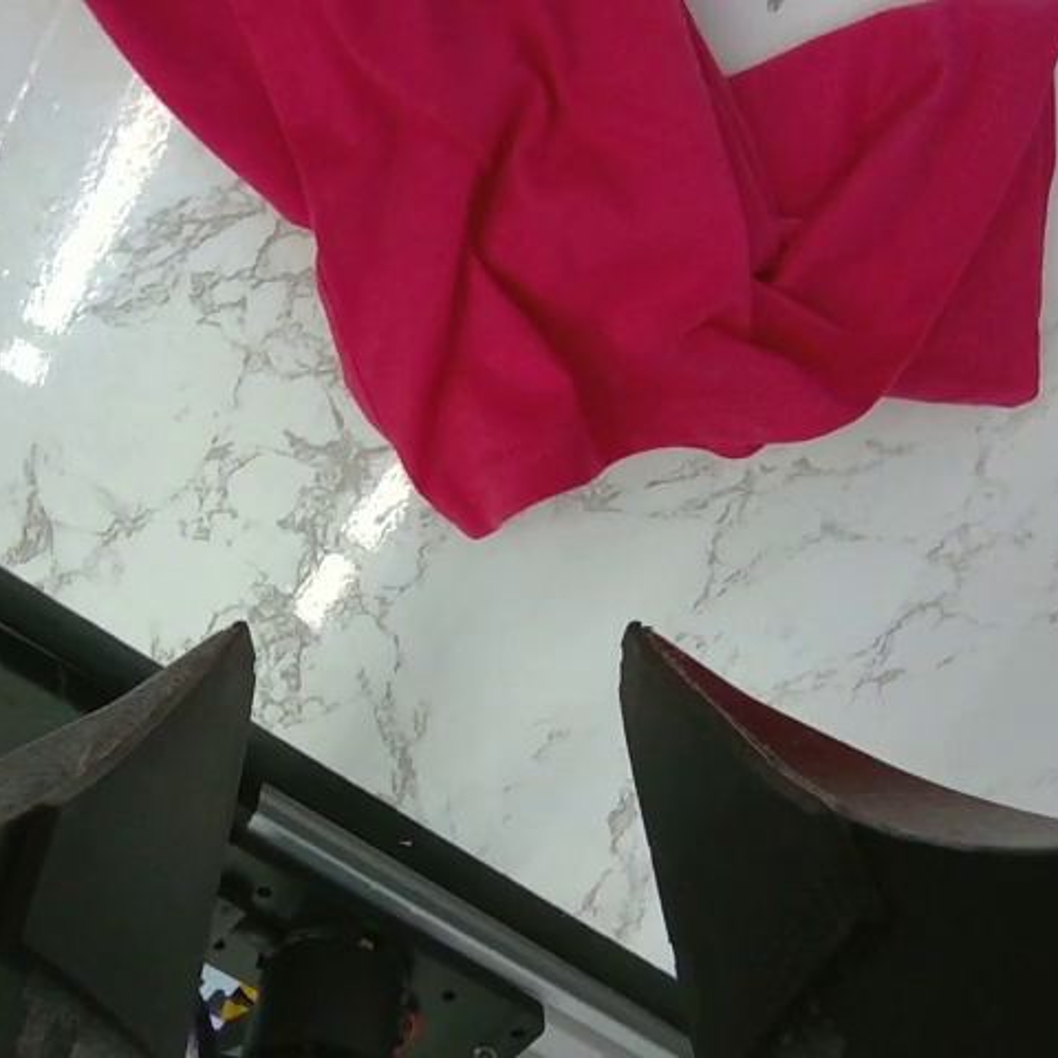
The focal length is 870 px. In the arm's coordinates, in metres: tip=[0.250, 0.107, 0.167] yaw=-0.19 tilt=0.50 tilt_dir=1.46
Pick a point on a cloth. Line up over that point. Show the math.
Cloth: at (598, 247)
Spot straight below the gripper: (456, 433)
Error right in the picture ≈ 0.042 m
Error up in the picture ≈ 0.059 m
Picture right, in the arm's axes = (cos(yaw), sin(yaw)) = (cos(-0.19), sin(-0.19)) = (0.982, -0.189)
Picture up, in the arm's axes = (-sin(yaw), cos(yaw)) = (0.189, 0.982)
Move = error right × picture right + error up × picture up = 0.042 × (0.982, -0.189) + 0.059 × (0.189, 0.982) = (0.052, 0.050) m
New position = tip + move = (0.250, 0.107) + (0.052, 0.050) = (0.302, 0.157) m
Length of the move = √(0.052² + 0.050²) = 0.072 m
Lined up before the move (within 0.02 m)? 0.072 ≥ 0.02, so no
